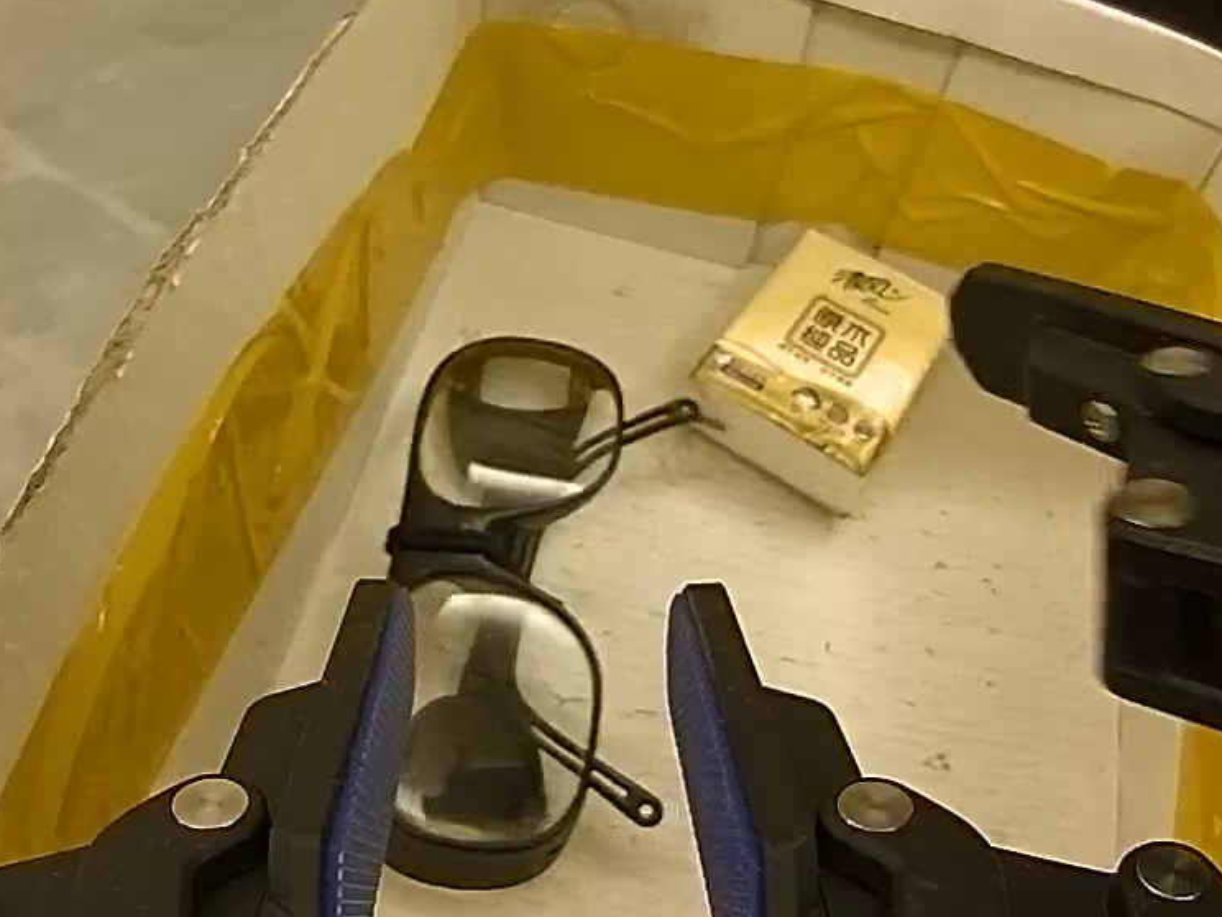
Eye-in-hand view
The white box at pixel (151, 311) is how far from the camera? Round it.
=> About 5 inches.
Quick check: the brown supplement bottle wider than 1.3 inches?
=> I can't see the brown supplement bottle here.
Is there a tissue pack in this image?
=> Yes.
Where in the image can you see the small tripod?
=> I can't answer that: there isn't a small tripod in the photo.
